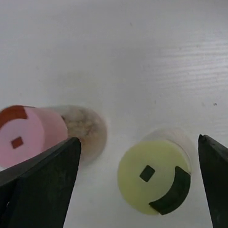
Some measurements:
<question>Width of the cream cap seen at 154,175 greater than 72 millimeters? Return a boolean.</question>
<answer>false</answer>
